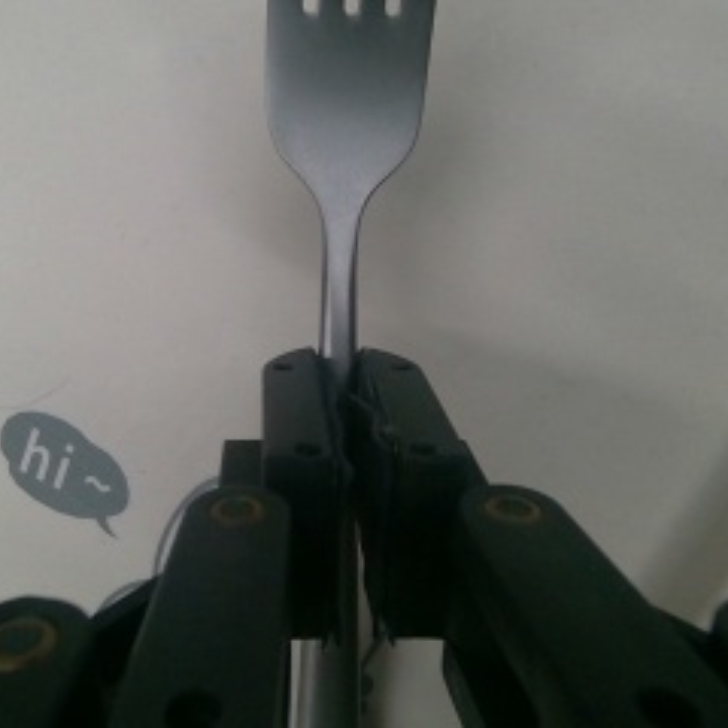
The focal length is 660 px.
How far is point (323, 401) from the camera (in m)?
0.09
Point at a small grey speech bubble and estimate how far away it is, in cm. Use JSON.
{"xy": [65, 471], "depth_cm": 14.2}
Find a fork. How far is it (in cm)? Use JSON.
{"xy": [347, 59], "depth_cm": 8.8}
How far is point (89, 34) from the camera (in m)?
0.14
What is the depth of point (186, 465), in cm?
13.6
